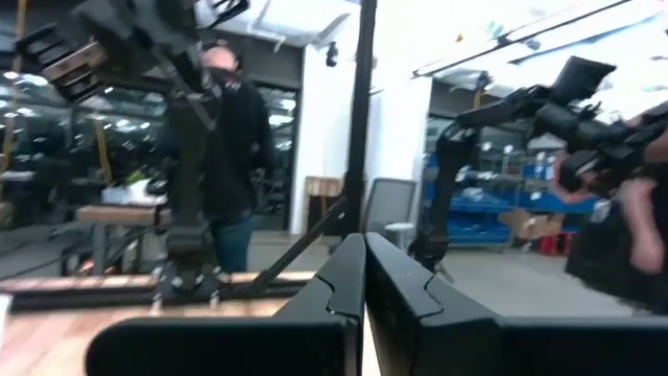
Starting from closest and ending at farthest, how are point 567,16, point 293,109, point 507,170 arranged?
point 567,16, point 293,109, point 507,170

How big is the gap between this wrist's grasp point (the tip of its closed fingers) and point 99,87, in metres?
0.304

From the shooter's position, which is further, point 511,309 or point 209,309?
point 511,309

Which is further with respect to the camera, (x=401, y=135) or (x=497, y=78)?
(x=497, y=78)

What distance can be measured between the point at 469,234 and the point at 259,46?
4184mm

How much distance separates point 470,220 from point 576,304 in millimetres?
2134

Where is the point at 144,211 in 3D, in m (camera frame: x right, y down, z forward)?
(-1.026, 0.108, 1.799)

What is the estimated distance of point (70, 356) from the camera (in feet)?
1.576

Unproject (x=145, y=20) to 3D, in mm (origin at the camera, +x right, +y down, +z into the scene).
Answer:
(-154, -138, 271)

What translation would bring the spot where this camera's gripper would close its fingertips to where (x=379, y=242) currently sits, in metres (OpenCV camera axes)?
(0.002, -0.004, -0.013)

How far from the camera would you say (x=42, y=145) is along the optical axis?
3857mm

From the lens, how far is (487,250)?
5.395 m

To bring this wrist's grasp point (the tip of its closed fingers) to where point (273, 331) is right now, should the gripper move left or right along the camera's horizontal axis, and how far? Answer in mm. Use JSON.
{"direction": "left", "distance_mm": 16}

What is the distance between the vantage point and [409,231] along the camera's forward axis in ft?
8.086

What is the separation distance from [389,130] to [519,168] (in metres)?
2.433

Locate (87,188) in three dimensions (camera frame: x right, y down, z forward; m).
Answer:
(-2.959, -0.034, 3.976)

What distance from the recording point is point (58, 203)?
3913 millimetres

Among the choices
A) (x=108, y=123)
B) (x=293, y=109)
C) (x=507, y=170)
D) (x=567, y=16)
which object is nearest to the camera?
(x=567, y=16)

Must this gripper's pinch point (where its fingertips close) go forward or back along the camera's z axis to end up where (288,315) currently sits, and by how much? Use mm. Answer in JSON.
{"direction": "back", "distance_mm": 53}

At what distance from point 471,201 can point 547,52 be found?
87.90 inches

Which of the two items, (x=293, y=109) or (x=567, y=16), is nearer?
(x=567, y=16)

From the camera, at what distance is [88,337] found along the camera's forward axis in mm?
531

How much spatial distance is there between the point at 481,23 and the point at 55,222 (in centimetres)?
499.1

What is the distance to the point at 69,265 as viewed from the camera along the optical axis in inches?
84.50

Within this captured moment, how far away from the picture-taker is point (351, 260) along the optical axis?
8.3 cm

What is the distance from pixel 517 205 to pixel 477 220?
0.747 m

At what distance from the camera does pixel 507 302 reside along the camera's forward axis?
3.215m
